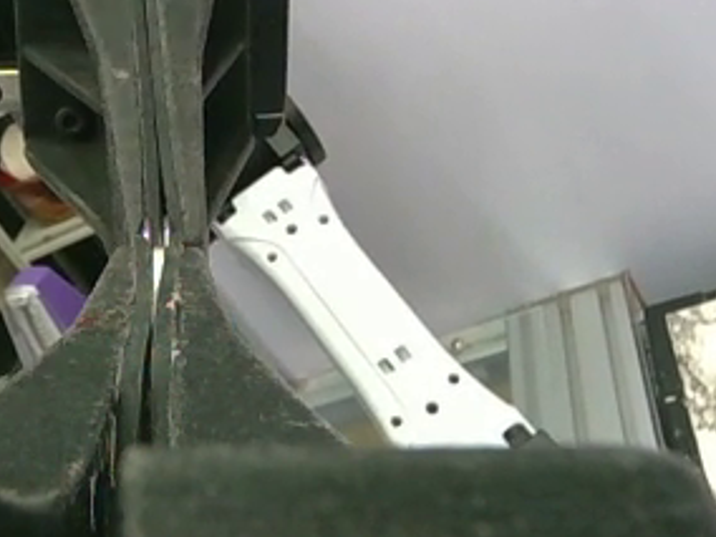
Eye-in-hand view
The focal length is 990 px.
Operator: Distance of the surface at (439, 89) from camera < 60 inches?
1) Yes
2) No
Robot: 1
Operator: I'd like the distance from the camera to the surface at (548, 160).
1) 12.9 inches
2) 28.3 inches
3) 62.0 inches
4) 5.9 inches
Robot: 2
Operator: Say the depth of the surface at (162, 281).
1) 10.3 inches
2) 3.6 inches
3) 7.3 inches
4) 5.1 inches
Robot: 4
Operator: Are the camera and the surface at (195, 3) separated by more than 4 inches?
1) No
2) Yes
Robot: 2
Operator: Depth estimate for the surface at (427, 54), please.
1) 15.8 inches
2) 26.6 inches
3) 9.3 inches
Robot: 2
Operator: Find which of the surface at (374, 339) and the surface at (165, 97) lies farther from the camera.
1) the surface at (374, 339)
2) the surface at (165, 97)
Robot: 1
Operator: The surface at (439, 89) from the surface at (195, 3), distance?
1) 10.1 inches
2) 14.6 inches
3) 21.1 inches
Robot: 3
